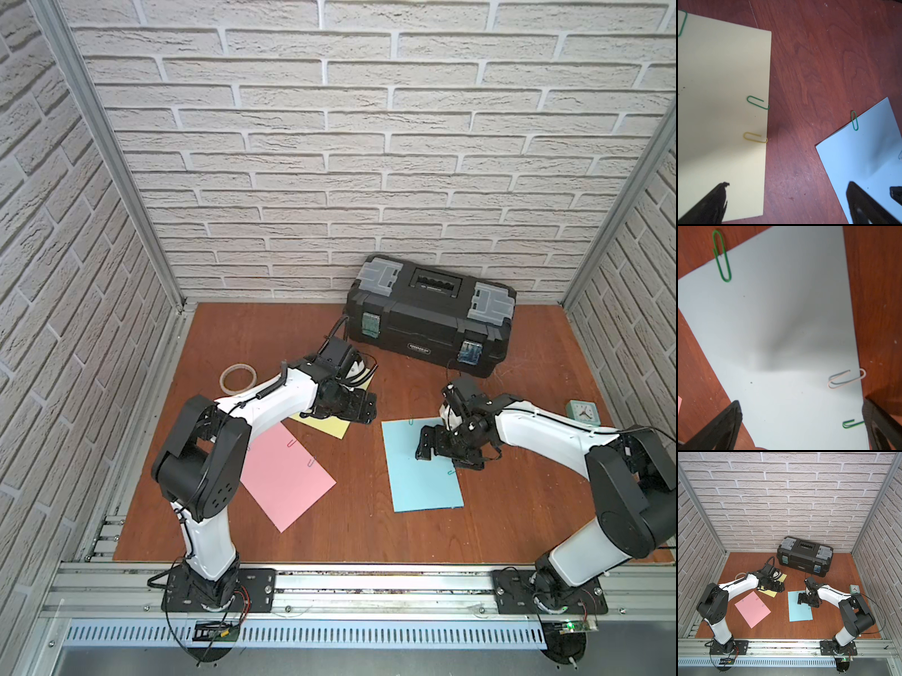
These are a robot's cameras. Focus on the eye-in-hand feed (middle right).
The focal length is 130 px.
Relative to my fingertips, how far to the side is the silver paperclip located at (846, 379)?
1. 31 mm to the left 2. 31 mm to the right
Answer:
2.
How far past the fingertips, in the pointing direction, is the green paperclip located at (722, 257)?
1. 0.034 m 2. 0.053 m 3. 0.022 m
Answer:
1.
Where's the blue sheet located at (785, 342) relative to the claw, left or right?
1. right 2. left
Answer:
2.
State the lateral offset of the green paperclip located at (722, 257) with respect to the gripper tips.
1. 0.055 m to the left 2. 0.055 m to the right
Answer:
1.
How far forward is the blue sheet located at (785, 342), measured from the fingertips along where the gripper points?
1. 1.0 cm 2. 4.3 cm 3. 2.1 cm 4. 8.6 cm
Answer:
3.
